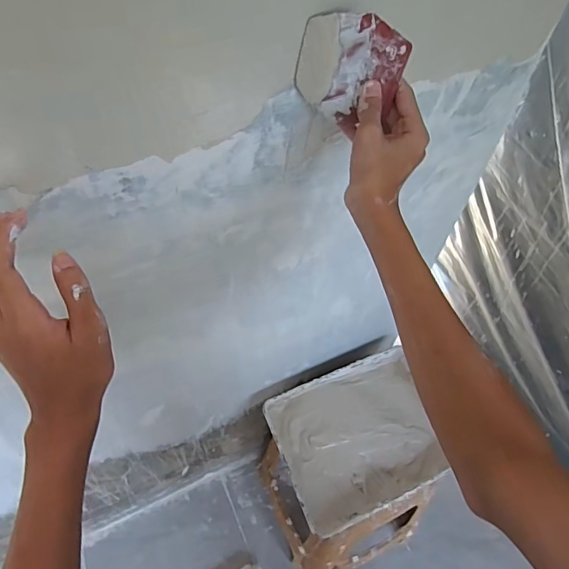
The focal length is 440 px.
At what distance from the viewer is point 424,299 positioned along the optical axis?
0.366 metres

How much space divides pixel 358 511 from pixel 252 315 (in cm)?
44.5

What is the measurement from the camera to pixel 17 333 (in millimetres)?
284

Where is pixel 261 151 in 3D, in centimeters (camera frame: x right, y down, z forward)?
(-2.5, -14.5, 47.6)

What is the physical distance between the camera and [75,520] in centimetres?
30.3

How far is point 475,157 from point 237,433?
33.98 inches

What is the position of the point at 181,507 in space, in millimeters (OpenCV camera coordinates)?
(-286, 618, 1264)

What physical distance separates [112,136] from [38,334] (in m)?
0.200

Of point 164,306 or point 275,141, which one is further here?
point 164,306

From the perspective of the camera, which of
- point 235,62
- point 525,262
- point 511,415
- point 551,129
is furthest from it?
point 525,262

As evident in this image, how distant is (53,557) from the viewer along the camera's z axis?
0.286 meters

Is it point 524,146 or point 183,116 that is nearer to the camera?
point 183,116

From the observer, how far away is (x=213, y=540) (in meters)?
1.218

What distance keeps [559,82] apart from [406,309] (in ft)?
1.857

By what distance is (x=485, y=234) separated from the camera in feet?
3.413

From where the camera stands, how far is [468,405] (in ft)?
1.130

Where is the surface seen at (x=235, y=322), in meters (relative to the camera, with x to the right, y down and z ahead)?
(-0.081, 0.062, 0.730)

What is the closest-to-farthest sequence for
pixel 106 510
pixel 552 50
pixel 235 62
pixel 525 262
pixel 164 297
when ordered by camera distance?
1. pixel 235 62
2. pixel 164 297
3. pixel 552 50
4. pixel 525 262
5. pixel 106 510

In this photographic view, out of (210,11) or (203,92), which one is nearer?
(210,11)

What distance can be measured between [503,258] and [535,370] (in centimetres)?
31.6

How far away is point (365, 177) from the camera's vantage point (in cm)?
38.6

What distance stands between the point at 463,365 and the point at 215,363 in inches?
21.52

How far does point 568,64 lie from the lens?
65.6 centimetres
